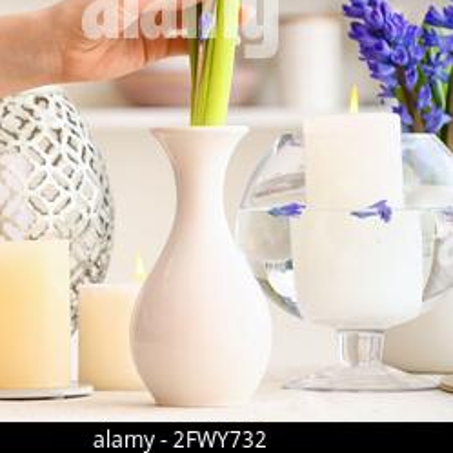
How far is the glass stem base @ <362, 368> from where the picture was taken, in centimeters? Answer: approximately 168.9 centimeters
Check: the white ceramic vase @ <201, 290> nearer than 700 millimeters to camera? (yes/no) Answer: no
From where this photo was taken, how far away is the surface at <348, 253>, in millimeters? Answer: approximately 1644 millimeters
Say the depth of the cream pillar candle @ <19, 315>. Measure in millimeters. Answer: approximately 1675 millimeters
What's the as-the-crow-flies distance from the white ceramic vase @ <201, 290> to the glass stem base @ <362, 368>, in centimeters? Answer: approximately 18.4 centimeters
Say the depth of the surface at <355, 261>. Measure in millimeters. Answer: approximately 1644 millimeters
